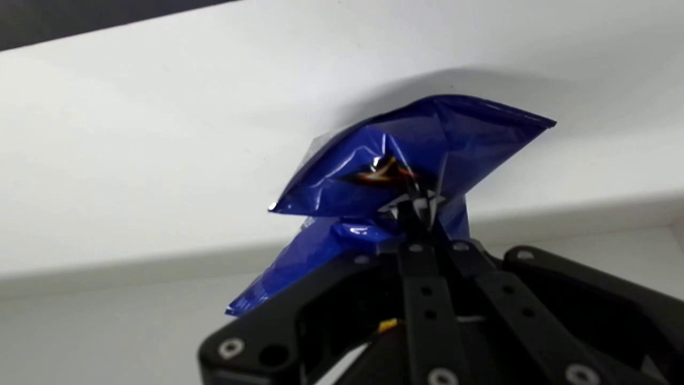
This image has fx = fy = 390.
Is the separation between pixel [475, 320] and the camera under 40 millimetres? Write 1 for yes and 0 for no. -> 0
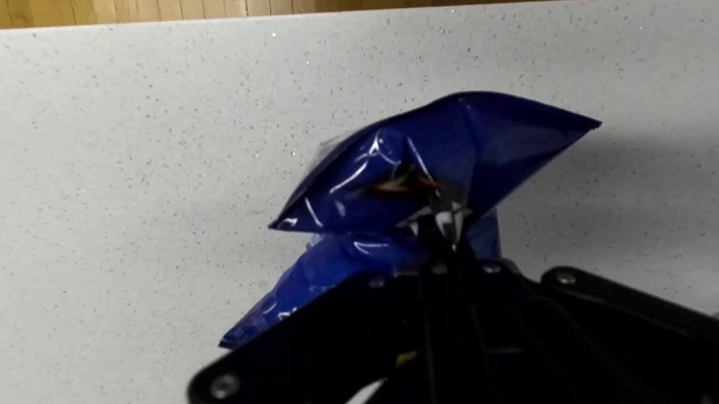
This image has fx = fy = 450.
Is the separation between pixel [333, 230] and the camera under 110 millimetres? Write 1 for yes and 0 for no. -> 0
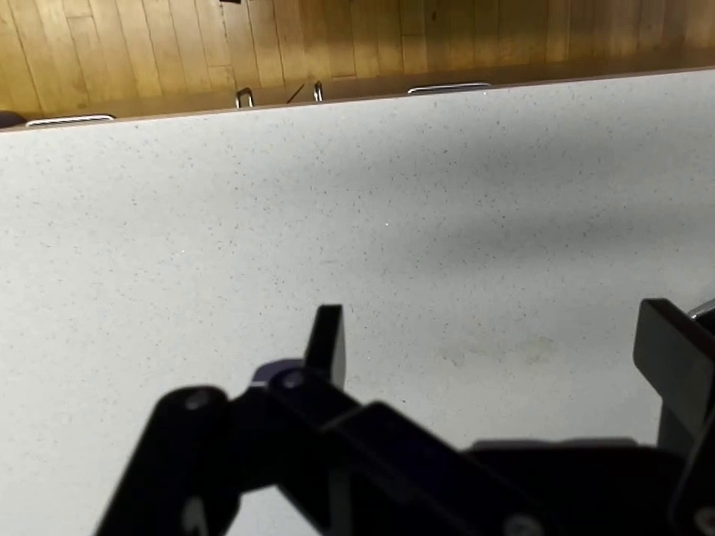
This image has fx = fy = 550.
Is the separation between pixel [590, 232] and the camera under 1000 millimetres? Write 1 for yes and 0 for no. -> 1
